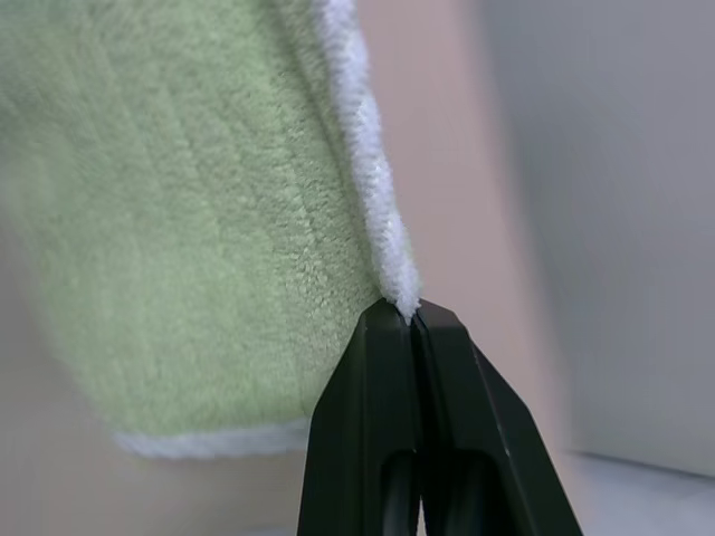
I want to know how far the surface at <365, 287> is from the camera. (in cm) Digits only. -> 9.0
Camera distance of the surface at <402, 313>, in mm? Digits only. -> 82
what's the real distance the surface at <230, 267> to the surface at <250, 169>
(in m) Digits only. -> 0.023
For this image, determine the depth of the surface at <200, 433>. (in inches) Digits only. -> 4.3
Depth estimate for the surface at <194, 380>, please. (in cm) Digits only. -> 10.8
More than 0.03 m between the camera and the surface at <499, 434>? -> yes
